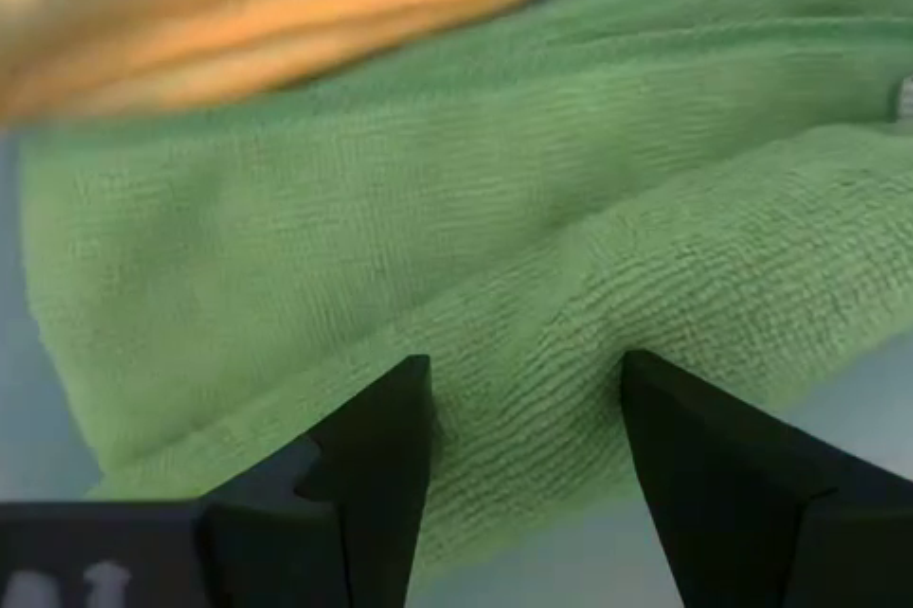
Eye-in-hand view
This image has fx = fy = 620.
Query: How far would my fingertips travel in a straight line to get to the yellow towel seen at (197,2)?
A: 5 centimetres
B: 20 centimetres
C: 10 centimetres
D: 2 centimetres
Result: C
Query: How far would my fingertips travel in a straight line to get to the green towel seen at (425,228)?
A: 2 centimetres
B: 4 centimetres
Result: B
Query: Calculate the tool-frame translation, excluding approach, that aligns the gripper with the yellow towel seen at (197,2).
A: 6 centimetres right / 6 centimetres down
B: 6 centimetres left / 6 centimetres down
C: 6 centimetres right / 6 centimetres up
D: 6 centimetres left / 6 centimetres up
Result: D
